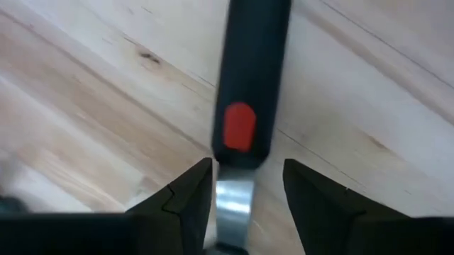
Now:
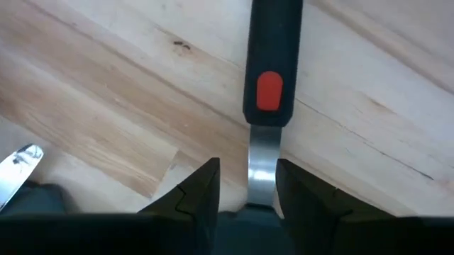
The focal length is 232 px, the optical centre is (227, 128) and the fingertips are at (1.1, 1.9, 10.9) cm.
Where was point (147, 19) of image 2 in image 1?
[112, 25]
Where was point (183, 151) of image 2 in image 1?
[149, 177]
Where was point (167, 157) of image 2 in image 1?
[132, 182]
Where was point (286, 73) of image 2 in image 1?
[261, 106]
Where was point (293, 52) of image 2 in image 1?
[272, 79]
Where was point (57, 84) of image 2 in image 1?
[16, 92]
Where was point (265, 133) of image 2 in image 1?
[235, 172]
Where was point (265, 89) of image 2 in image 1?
[234, 124]
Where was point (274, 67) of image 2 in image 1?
[243, 98]
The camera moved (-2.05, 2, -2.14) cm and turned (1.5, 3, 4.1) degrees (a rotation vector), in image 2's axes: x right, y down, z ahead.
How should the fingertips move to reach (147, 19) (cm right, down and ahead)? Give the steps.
In image 1: (112, 25)
Lens distortion: small
Corrected for the turn = (112, 25) rotated by (-1.5, -3, -4.1) degrees = (91, 38)
Parallax in x = 91 - 147 = -56 px
Pixels from centre = 91 - 227 = -136 px
Depth = (focal length × move right - pixels from centre × move ahead) / parallax = (232 × (-2.05) - (-136) × (-2.14)) / (-56) = (-475.6 - 291.04) / (-56) = -766.64 / (-56) = 13.7 cm
Right of the camera = (x - centre x) × depth / focal length = (147 - 227) × 13.7 / 232 = -4.7 cm
Down from the camera = (y - centre y) × depth / focal length = (19 - 128) × 13.7 / 232 = -6.4 cm
Offset = (right, down, depth) - fingertips = (-4.7, -6.4, 13.7) - (1.1, 1.9, 10.9) = (-5.8, -8.3, 2.8) cm
Would closing now pinch that exact spot? no
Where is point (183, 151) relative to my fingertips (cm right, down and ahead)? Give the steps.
In image 1: (149, 177)
Lens distortion: small
Corrected for the turn = (149, 177) rotated by (-1.5, -3, -4.1) degrees = (139, 190)
Parallax in x = 139 - 183 = -44 px
Pixels from centre = 139 - 227 = -88 px
Depth = (focal length × move right - pixels from centre × move ahead) / parallax = (232 × (-2.05) - (-88) × (-2.14)) / (-44) = (-475.6 - 188.32) / (-44) = -663.92 / (-44) = 15.1 cm
Right of the camera = (x - centre x) × depth / focal length = (183 - 227) × 15.1 / 232 = -2.9 cm
Down from the camera = (y - centre y) × depth / focal length = (151 - 128) × 15.1 / 232 = 1.5 cm
Offset = (right, down, depth) - fingertips = (-2.9, 1.5, 15.1) - (1.1, 1.9, 10.9) = (-4.0, -0.4, 4.2) cm
Would closing now pinch that exact spot? no
